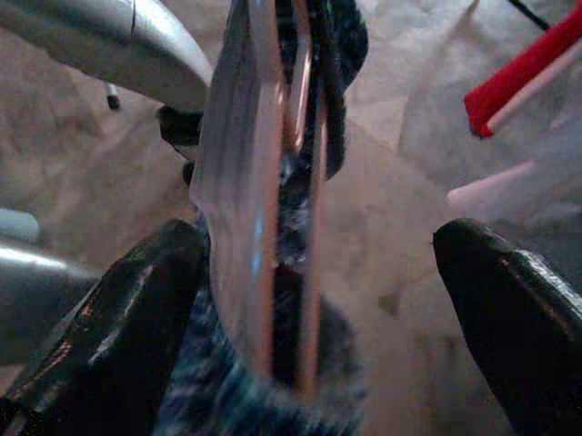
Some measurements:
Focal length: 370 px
How far are the spot at (404, 118) and the spot at (491, 309) from each other (inches)? Write numbers in words.
Answer:
Thirty-five inches.
For this image, determine the depth of the spot at (165, 377). In inches, please. Write numbers in words.
Answer:
Three inches.
How far does the camera sit from the spot at (491, 309) (inches)? Write numbers in words.
Answer:
Three inches.
